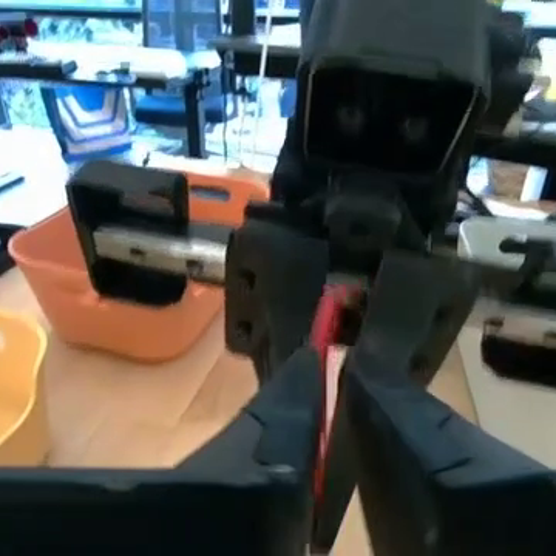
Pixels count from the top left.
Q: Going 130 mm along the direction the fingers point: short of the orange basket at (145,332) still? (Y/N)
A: Y
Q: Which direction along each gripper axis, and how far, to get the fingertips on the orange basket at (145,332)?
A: 109 mm left, 95 mm down, 216 mm forward
